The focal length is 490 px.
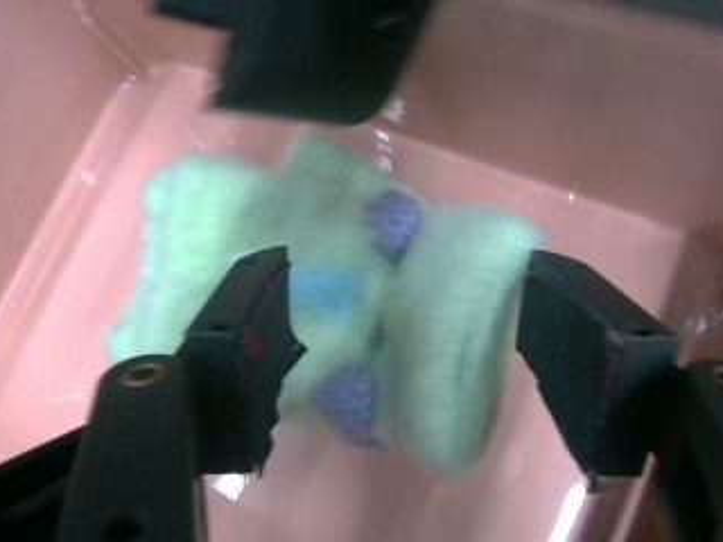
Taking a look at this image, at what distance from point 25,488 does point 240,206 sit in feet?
0.266

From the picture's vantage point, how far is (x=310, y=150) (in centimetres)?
14.1

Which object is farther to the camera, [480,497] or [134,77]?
[134,77]

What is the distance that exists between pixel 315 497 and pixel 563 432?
0.318 feet

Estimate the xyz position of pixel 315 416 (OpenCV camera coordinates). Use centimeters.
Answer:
(-1.1, 3.5, 11.8)

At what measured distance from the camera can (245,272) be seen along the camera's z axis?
93mm

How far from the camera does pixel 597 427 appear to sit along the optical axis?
0.073m

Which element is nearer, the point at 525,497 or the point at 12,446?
the point at 525,497

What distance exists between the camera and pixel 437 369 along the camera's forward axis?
110 millimetres

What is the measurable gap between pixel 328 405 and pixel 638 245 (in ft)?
0.353

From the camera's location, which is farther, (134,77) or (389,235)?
(134,77)

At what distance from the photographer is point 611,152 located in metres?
0.133

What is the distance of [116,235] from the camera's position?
19.4 centimetres

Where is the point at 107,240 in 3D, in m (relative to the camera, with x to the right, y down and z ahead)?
(-0.101, -0.012, 0.194)

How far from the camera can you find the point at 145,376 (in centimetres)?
6.8

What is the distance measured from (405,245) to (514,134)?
2.09 inches

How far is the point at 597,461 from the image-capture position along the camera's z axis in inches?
2.96

